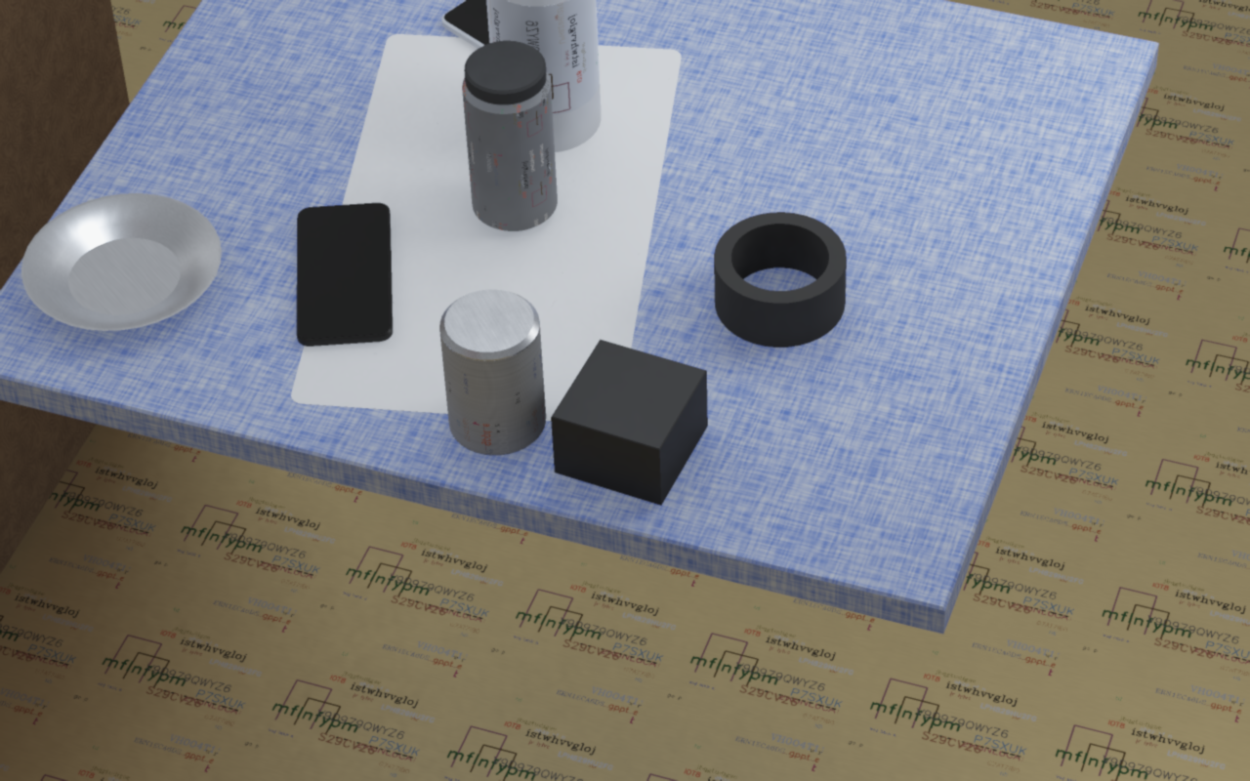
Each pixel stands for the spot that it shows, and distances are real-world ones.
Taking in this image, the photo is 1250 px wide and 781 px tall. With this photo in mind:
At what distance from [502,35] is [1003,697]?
2.874 feet

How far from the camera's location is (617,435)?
2404 mm

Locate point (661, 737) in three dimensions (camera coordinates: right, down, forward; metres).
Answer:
(0.034, 0.327, 3.098)

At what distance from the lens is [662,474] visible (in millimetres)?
2418

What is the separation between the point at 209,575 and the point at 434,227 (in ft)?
2.377

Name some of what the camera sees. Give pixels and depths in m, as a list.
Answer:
- phone [344,274]: 2.609 m

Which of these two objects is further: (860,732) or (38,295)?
(860,732)

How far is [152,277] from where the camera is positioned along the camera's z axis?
262.0 cm

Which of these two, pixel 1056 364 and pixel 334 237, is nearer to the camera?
pixel 334 237

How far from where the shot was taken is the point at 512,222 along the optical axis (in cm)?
263.5

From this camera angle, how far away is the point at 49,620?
3.222m

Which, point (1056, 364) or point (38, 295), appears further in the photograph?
point (1056, 364)

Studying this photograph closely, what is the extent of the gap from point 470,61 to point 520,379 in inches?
11.44

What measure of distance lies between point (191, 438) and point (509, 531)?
797mm

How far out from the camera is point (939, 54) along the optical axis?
9.150ft

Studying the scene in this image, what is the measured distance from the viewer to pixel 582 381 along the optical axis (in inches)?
96.22

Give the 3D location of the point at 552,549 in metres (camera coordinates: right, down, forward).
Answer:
(-0.072, 0.157, 3.267)

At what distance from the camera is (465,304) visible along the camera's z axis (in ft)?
7.991
